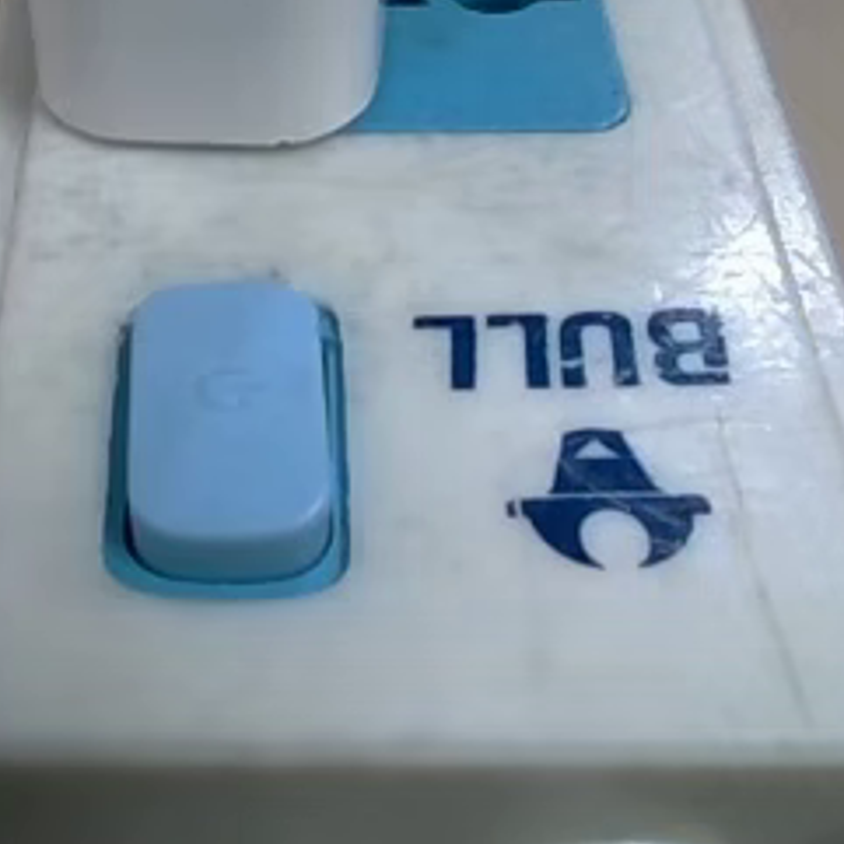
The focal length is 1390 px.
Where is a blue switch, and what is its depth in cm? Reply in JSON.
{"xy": [232, 467], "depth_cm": 7.2}
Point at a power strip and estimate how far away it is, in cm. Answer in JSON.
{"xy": [632, 667], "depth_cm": 6.8}
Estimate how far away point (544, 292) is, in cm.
8.4
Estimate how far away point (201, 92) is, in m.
0.089
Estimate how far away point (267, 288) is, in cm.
8.0
